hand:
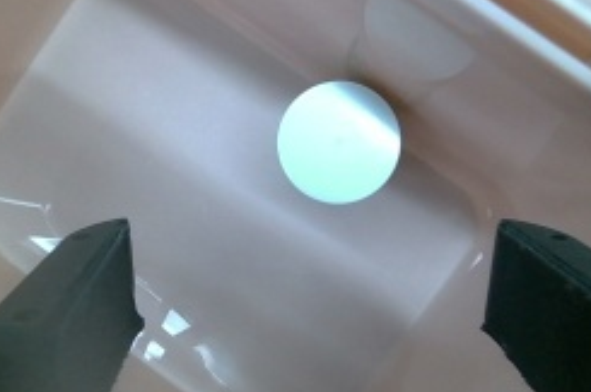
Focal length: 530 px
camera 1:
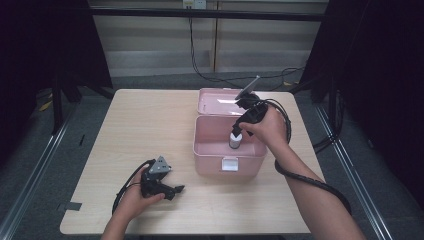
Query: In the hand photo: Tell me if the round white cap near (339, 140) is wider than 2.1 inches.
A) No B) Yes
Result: A
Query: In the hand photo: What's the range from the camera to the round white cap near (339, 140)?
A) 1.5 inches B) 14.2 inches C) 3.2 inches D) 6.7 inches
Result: D
